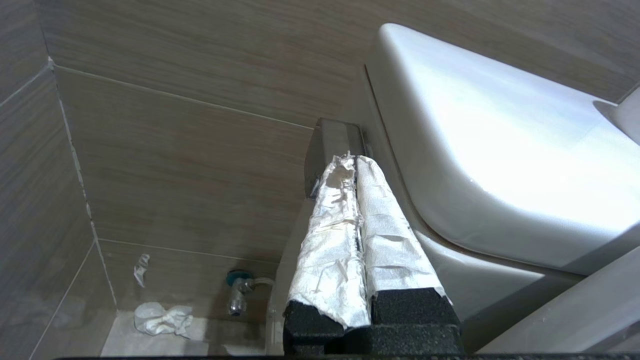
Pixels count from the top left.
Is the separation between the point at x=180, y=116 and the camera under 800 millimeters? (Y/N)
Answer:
Y
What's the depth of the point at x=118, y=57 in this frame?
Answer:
About 34 centimeters
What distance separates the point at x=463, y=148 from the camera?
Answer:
About 13 centimeters
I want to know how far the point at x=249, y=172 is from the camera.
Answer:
About 48 centimeters
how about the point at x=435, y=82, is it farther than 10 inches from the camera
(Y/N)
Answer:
N
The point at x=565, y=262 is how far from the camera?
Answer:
About 14 centimeters
